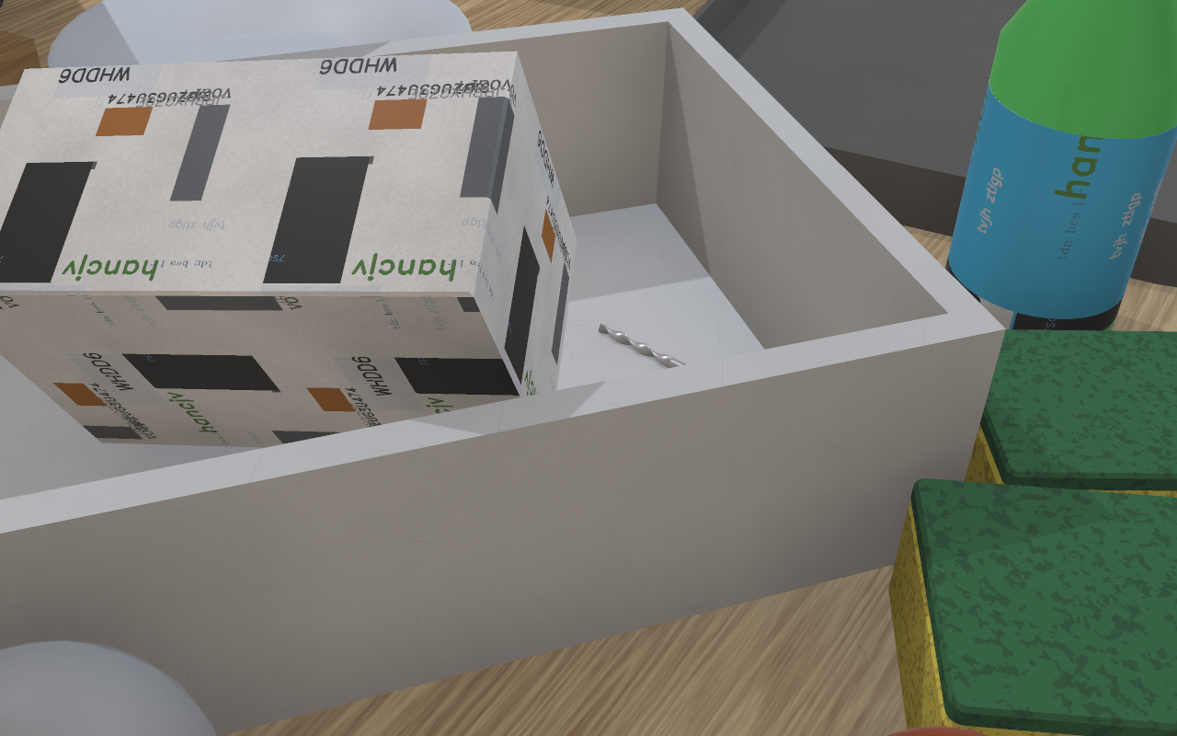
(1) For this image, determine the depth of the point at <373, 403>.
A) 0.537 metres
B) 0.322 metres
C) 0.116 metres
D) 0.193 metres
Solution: B
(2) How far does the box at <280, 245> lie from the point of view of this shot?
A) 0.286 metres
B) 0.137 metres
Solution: A
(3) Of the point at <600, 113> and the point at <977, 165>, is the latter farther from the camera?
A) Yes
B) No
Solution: B
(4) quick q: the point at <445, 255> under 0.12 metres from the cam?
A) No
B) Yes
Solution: A
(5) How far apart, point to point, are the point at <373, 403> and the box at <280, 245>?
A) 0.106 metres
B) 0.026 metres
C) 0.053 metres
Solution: C
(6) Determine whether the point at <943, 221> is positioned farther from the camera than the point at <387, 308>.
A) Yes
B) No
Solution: A
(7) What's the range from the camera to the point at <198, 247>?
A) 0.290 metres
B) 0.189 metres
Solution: A
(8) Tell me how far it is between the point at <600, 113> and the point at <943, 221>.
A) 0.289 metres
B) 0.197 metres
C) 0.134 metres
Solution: C
